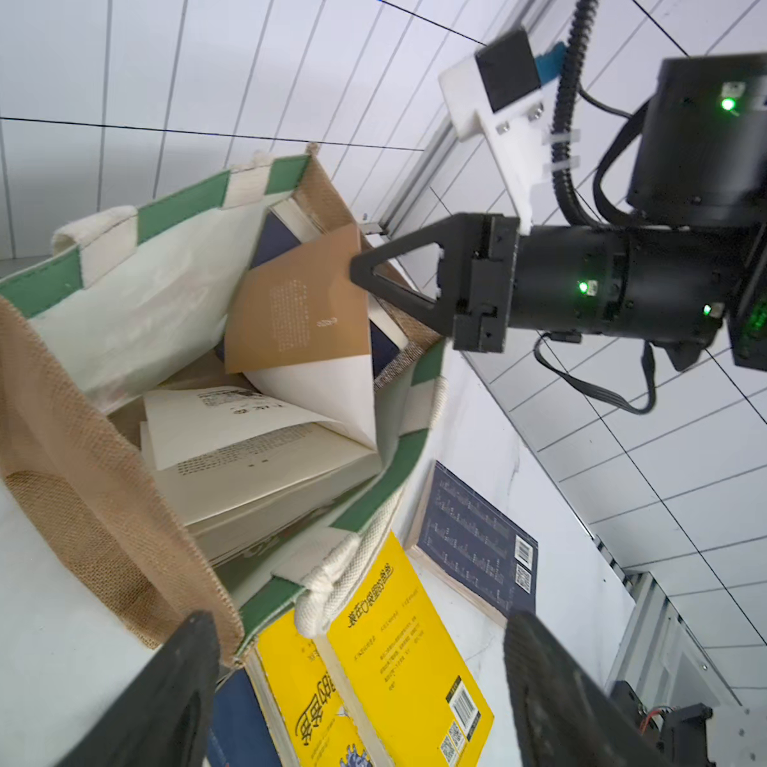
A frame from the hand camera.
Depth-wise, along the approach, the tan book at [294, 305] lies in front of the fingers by 25 cm.
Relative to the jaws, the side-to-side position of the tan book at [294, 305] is 4 cm to the left.
